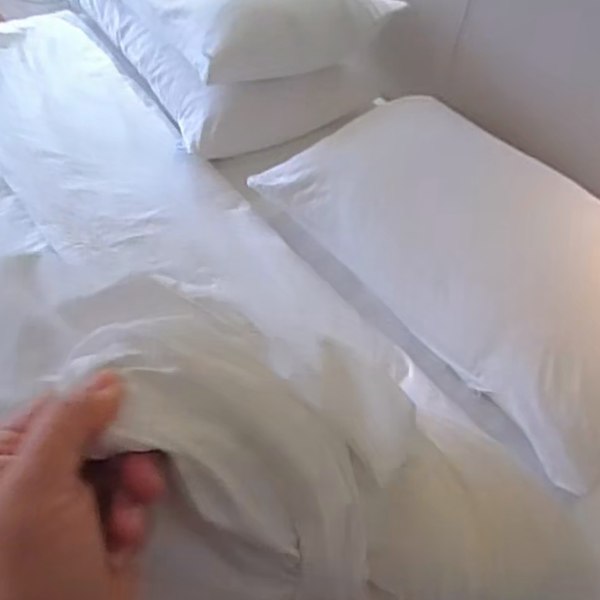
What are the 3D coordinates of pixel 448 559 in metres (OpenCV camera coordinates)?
(0.104, 0.185, 0.458)

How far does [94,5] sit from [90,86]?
0.894ft

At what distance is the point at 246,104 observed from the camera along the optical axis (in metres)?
1.29

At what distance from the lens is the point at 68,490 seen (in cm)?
21.4

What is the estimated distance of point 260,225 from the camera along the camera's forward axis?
48.40 inches

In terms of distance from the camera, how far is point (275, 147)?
1.40 meters

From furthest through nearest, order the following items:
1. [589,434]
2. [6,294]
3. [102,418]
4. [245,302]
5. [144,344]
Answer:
[245,302] → [589,434] → [6,294] → [144,344] → [102,418]

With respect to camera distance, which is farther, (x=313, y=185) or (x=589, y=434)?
(x=313, y=185)

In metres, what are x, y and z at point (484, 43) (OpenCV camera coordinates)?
(0.364, -0.512, 1.347)

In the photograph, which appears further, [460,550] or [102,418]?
[460,550]

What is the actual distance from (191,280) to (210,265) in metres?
0.06

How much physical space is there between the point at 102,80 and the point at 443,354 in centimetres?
101.5

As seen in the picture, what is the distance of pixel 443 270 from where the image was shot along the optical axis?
1030 mm

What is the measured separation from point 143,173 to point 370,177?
47.0cm

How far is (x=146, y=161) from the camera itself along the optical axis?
1.30 metres

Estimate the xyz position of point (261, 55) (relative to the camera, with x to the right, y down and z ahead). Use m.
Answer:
(-0.078, -0.470, 1.246)

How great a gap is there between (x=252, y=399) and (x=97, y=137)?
122.2 cm

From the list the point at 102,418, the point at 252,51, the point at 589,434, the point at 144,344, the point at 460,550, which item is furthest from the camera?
the point at 252,51

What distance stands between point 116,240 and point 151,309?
2.755 feet

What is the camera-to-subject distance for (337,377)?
1.369 feet

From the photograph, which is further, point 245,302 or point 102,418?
point 245,302

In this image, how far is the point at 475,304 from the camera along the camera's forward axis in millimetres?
996

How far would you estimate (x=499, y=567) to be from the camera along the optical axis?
536mm
